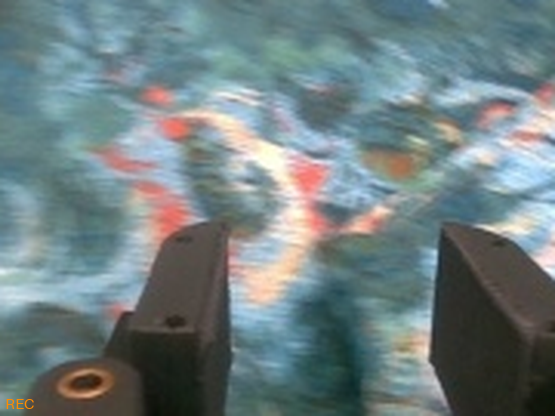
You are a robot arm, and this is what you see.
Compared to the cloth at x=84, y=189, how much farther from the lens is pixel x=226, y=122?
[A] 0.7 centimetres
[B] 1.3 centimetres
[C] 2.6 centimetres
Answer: C
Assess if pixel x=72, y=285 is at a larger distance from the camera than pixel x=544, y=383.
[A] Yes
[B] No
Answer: A
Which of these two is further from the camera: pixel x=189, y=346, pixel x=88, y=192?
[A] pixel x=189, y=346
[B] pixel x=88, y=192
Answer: B
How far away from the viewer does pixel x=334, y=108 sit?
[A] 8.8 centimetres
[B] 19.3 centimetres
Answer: B
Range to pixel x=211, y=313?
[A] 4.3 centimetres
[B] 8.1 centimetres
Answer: B
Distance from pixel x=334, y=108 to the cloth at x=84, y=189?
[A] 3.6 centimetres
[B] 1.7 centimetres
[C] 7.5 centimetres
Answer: C
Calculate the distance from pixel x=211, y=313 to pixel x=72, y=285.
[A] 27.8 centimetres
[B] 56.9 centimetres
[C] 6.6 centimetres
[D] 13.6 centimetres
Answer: C
